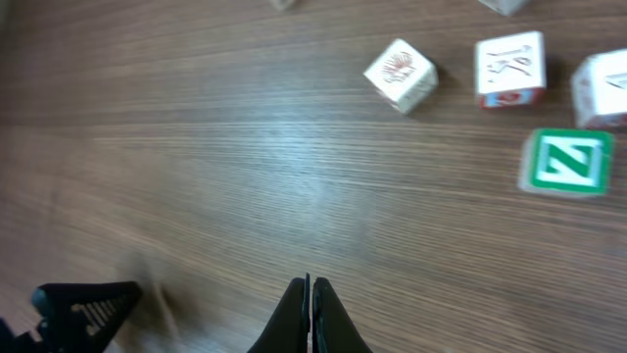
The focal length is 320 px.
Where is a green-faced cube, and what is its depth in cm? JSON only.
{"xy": [566, 155], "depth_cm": 15.4}
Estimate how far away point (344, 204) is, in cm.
23.2
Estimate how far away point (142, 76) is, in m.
0.350
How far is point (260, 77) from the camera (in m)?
0.279
